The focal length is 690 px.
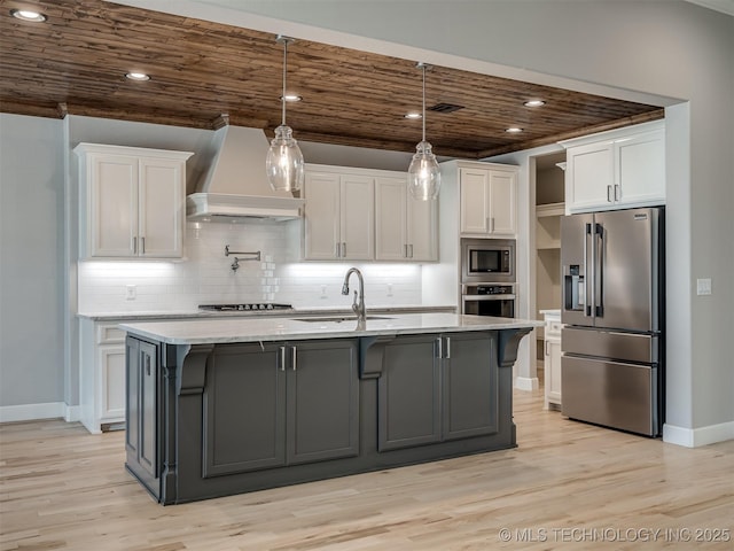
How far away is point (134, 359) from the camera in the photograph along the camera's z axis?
13.7 ft

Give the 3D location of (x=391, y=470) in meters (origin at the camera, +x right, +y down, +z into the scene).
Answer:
(0.15, 1.21, 4.31)

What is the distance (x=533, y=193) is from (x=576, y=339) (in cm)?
228

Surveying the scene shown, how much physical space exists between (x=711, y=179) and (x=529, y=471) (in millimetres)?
2541

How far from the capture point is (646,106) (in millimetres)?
5855

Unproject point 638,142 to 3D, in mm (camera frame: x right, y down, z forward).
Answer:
(2163, -1056, 5535)

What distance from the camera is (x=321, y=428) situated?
13.4 ft

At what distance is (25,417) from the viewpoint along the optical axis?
19.2 ft

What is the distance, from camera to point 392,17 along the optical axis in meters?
3.63

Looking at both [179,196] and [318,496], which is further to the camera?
[179,196]

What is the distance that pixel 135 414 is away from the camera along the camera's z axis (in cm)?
413

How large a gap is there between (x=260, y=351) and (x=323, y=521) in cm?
99

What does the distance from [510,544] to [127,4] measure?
2954mm

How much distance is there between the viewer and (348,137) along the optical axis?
7.19 meters

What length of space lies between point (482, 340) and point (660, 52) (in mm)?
2310

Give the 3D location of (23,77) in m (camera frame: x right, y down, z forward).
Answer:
(-2.50, -1.44, 5.04)

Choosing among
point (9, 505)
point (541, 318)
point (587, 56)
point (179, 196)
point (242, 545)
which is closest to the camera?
point (242, 545)

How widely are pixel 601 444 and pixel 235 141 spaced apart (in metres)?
3.92

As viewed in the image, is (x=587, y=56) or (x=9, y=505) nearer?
(x=9, y=505)

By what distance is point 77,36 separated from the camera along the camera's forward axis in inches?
164

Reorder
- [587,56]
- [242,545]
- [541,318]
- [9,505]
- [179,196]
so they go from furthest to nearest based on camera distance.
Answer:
[541,318] > [179,196] > [587,56] > [9,505] > [242,545]

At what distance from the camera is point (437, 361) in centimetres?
452

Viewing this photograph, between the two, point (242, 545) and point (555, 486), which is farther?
point (555, 486)
